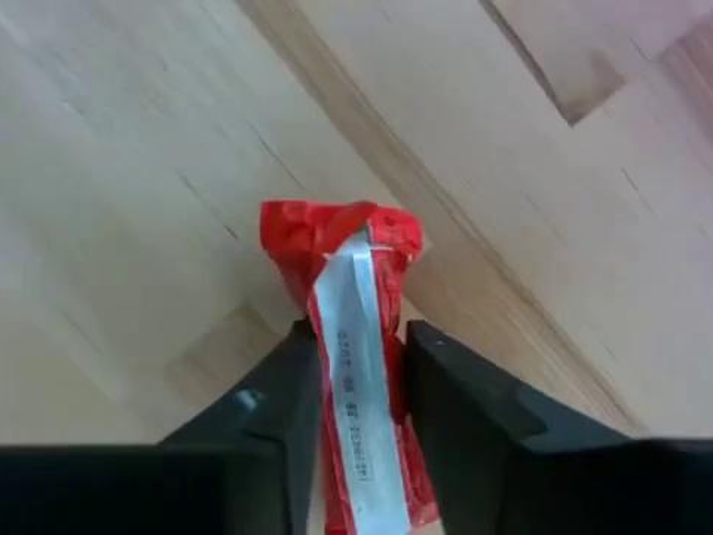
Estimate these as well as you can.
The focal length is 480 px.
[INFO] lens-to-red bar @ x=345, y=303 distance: 3.7 inches
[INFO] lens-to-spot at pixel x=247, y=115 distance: 4.5 inches
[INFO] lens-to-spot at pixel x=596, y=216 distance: 5.0 inches
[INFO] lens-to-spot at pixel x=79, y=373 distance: 4.8 inches
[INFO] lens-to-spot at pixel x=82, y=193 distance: 4.5 inches
